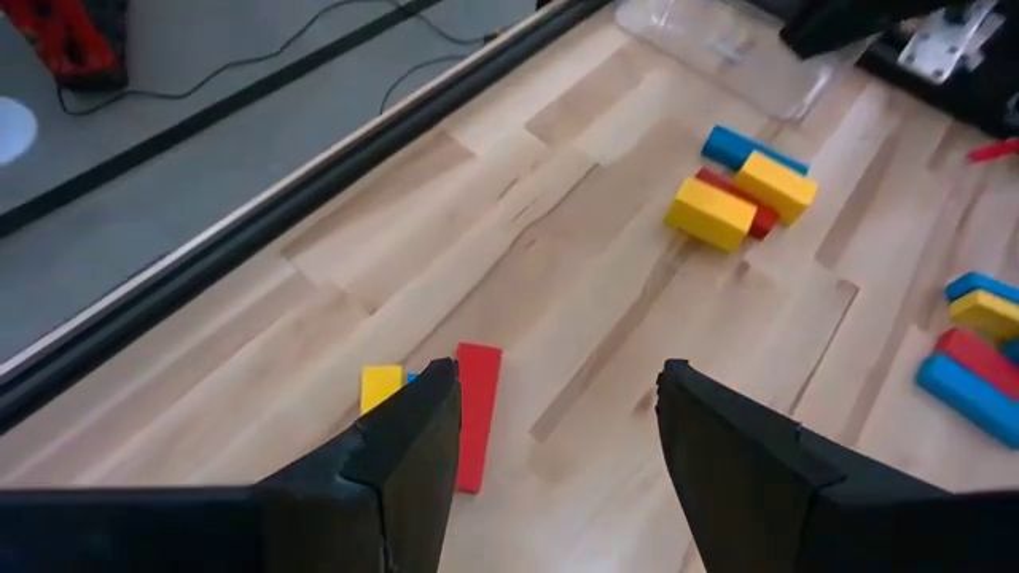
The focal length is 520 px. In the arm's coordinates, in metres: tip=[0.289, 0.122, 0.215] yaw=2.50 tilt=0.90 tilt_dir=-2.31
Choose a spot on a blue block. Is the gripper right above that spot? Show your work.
Blue block: at (946, 379)
Where the gripper would land: (489, 523)
Error right in the image ≈ 0.323 m
Error up in the image ≈ 0.094 m
Image right, in the arm's axes = (cos(yaw), sin(yaw)) = (cos(2.50), sin(2.50)) = (-0.801, 0.598)
Image up, in the arm's axes = (-sin(yaw), cos(yaw)) = (-0.598, -0.801)
Move = error right × image right + error up × image up = 0.323 × (-0.801, 0.598) + 0.094 × (-0.598, -0.801) = (-0.315, 0.118) m
Target = tip + move = (0.289, 0.122) + (-0.315, 0.118) = (-0.026, 0.240) m
Distance to move = √((-0.315)² + 0.118²) = 0.336 m
Lined up (within 0.02 m)? 0.336 ≥ 0.02, so no
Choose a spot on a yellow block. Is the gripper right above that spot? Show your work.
Yellow block: at (709, 214)
Where the gripper would land: (489, 523)
Error right in the image ≈ 0.162 m
Error up in the image ≈ 0.216 m
Image right, in the arm's axes = (cos(yaw), sin(yaw)) = (cos(2.50), sin(2.50)) = (-0.801, 0.598)
Image up, in the arm's axes = (-sin(yaw), cos(yaw)) = (-0.598, -0.801)
Move = error right × image right + error up × image up = 0.162 × (-0.801, 0.598) + 0.216 × (-0.598, -0.801) = (-0.259, -0.076) m
Target = tip + move = (0.289, 0.122) + (-0.259, -0.076) = (0.030, 0.046) m
Distance to move = √((-0.259)² + (-0.076)²) = 0.270 m
Lined up (within 0.02 m)? 0.270 ≥ 0.02, so no
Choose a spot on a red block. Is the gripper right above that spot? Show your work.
Red block: at (480, 358)
Where the gripper would land: (489, 523)
Error right in the image ≈ -0.009 m
Error up in the image ≈ 0.097 m
Image right, in the arm's axes = (cos(yaw), sin(yaw)) = (cos(2.50), sin(2.50)) = (-0.801, 0.598)
Image up, in the arm's axes = (-sin(yaw), cos(yaw)) = (-0.598, -0.801)
Move = error right × image right + error up × image up = -0.009 × (-0.801, 0.598) + 0.097 × (-0.598, -0.801) = (-0.051, -0.083) m
Target = tip + move = (0.289, 0.122) + (-0.051, -0.083) = (0.238, 0.039) m
Distance to move = √((-0.051)² + (-0.083)²) = 0.097 m
Lined up (within 0.02 m)? 0.097 ≥ 0.02, so no
